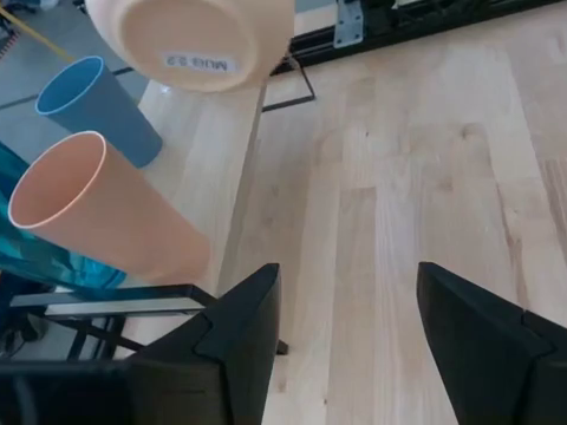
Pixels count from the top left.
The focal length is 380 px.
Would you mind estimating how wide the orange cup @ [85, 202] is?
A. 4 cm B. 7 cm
B
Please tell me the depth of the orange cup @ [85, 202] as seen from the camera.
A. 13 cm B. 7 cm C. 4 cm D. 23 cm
D
